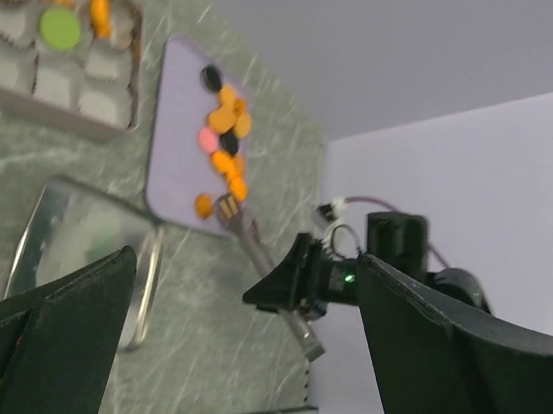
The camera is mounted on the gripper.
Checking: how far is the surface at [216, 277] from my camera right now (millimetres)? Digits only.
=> 654
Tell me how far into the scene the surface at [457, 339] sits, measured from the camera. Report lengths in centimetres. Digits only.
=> 7.6
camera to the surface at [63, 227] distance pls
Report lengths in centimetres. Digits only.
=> 43.7
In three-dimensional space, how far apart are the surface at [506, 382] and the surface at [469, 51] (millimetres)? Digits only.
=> 860
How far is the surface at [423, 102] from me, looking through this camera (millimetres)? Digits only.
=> 939
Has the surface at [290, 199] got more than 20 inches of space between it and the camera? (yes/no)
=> Yes
